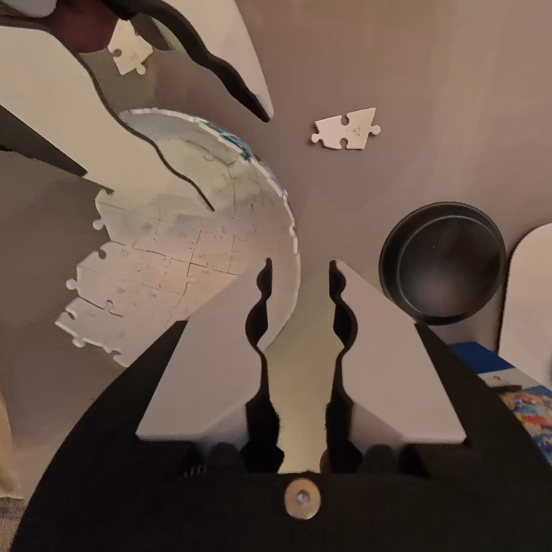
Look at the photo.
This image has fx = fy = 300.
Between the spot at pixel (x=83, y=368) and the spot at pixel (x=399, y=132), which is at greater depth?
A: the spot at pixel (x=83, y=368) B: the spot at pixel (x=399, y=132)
A
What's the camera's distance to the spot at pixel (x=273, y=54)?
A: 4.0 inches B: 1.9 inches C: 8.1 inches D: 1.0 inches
C
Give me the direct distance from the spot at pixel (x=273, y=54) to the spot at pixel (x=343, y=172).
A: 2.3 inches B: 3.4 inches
B
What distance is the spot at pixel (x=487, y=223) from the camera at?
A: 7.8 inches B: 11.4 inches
A
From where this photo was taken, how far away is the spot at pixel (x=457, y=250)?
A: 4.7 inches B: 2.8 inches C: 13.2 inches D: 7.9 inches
D
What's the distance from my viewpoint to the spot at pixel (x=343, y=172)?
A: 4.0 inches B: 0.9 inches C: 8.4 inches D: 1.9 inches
C
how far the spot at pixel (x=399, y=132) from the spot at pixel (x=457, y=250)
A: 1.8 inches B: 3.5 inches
B
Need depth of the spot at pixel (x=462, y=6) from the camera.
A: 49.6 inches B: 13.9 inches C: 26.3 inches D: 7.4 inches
D
